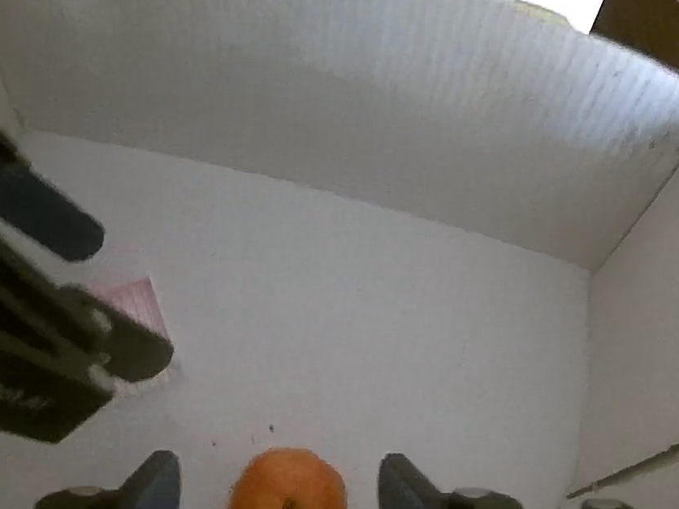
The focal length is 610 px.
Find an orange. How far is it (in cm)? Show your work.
Pixel: (287, 502)
Edge pixels: (229, 507), (346, 507)
Apparent span = 346 − 229 = 117 px
Real span ≈ 3.4 cm
Distance = focal length × real span ÷ apparent span = 610 × 3.4 ÷ 117 = 17.7 cm
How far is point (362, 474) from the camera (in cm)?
20.0
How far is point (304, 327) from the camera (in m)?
0.222
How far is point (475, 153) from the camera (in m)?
0.203
